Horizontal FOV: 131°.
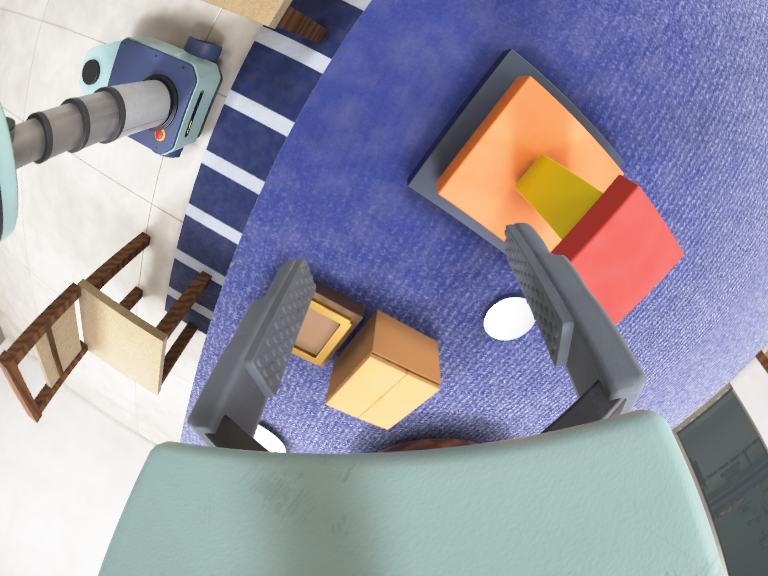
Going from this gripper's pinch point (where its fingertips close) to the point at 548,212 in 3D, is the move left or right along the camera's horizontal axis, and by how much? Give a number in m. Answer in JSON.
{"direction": "right", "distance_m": 0.132}

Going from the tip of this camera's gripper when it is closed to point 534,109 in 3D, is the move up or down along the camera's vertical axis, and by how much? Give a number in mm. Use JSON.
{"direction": "up", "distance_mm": 177}

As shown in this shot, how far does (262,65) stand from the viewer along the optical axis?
3.080 feet

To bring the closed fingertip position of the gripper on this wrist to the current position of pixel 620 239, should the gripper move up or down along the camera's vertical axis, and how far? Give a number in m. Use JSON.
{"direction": "up", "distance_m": 0.019}

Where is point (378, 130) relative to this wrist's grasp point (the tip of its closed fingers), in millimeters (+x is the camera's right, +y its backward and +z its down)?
(-16, -270, -192)

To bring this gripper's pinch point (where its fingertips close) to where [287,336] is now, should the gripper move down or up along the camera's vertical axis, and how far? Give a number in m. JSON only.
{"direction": "down", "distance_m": 0.029}

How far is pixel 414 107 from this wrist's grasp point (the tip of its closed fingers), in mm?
332

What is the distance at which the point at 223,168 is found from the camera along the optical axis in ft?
3.793

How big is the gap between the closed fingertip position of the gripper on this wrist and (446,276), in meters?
0.399

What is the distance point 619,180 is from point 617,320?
10.5 cm

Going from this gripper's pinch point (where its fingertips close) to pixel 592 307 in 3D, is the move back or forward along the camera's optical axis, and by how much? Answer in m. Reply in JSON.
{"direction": "back", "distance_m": 0.060}

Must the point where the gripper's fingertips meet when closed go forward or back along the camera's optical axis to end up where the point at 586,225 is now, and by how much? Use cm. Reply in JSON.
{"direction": "forward", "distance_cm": 5.5}

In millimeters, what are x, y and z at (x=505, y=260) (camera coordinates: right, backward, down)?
(189, -499, -43)

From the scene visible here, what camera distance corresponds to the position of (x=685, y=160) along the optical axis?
0.366 m

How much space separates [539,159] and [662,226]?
0.174m

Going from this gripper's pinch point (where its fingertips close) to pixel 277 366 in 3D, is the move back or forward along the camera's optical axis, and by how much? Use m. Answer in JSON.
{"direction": "back", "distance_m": 0.034}

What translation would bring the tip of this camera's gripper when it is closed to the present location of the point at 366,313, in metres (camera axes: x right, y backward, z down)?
(-0.039, -0.439, 0.056)

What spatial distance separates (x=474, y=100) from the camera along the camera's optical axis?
13.47 inches

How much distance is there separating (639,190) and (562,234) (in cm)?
7.7

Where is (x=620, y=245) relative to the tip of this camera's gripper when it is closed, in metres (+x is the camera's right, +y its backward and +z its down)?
(0.144, -0.045, -0.015)
